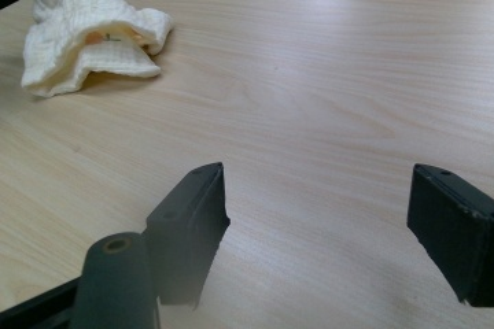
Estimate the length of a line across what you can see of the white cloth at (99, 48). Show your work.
Actual size ≈ 12.3 cm
Opposite edges: (25, 48), (161, 48)
Apparent size = 161 − 25 = 136 px
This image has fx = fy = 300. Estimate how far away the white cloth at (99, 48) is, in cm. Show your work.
Distance = focal length × actual size ÷ apparent size = 300 × 12.3 ÷ 136 = 27.1 cm
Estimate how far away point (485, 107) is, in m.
0.183
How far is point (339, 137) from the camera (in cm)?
18.6
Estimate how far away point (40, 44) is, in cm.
27.2
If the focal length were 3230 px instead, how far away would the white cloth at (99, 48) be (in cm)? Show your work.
Distance = focal length × actual size ÷ apparent size = 3230 × 12.3 ÷ 136 = 292.1 cm
